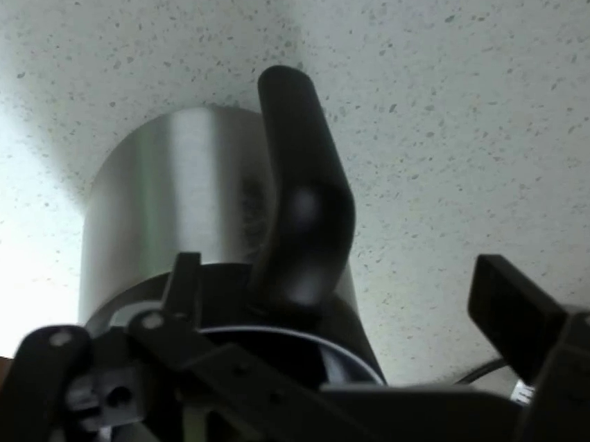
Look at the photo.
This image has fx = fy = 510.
### Give me the range from the camera to the kettle at <167, 197>. Roughly is fine. Answer in a sentence.
I'd estimate 9 inches.

### Give me the range from the camera to pixel <191, 215>. Roughly is fine. Answer in a sentence.
I'd estimate 9 inches.

### Give me the range from the camera to pixel <365, 199>. Roughly is fine. Answer in a sentence.
I'd estimate 14 inches.

### Give me the range from the camera to pixel <530, 136>. Roughly is fine. Answer in a sentence.
I'd estimate 14 inches.

### Give me the range from the camera to pixel <127, 171>. Roughly is fine. Answer in a sentence.
I'd estimate 10 inches.

